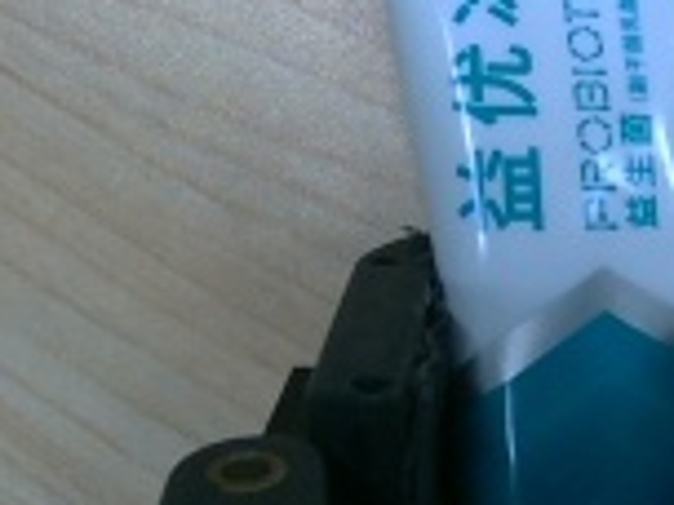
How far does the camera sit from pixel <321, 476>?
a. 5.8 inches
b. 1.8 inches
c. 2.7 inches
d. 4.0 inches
c. 2.7 inches
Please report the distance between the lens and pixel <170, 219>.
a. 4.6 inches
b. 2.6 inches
a. 4.6 inches
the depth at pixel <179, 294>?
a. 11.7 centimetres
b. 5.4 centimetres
a. 11.7 centimetres
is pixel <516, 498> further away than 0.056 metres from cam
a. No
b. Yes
b. Yes
